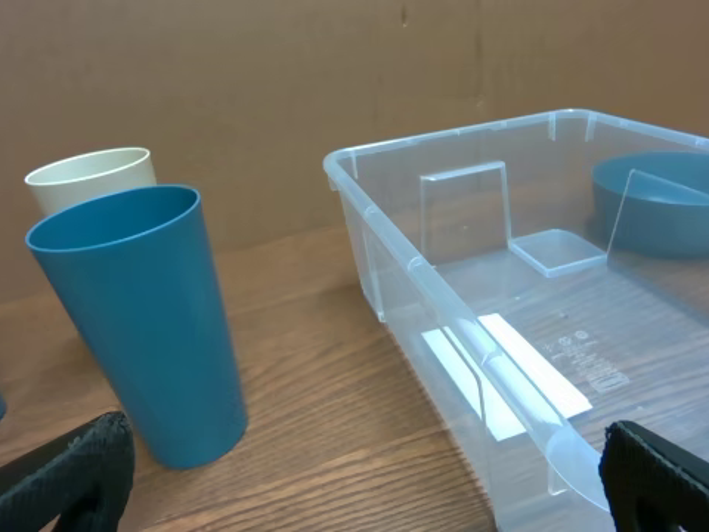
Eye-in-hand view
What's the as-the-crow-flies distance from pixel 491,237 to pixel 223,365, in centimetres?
31.0
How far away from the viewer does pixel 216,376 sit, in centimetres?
29.9
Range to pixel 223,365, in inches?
11.9
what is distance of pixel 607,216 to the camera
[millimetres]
436
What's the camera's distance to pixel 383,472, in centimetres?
29.4
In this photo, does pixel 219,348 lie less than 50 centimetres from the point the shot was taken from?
Yes.
